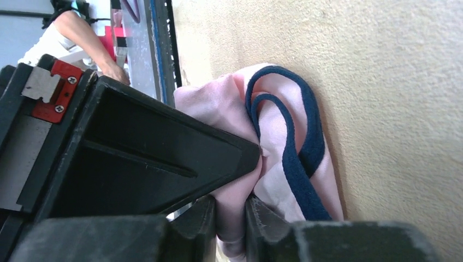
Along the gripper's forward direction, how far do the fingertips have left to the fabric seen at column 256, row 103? Estimated 1.0 cm.
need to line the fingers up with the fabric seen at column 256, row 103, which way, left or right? Right!
